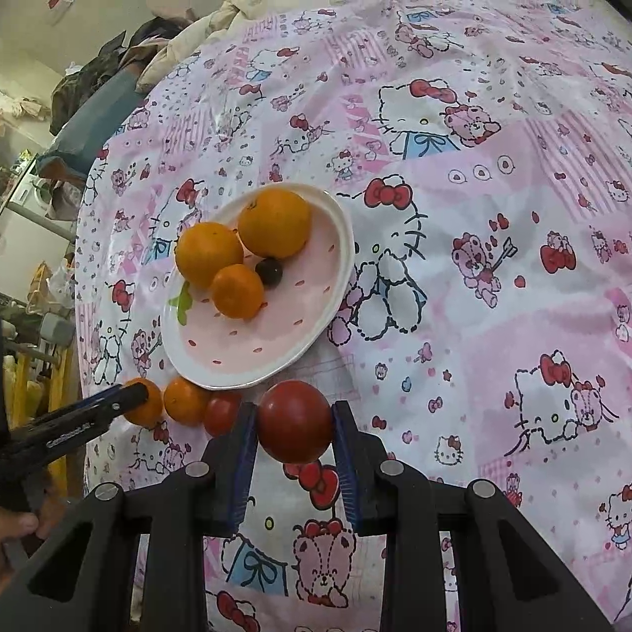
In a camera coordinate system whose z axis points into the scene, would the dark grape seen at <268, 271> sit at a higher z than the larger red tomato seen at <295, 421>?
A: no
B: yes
B: yes
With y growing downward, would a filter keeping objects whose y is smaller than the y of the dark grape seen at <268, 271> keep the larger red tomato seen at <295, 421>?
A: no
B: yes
A: no
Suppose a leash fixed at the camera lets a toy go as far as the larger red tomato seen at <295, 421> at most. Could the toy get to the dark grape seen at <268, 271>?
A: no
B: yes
A: no
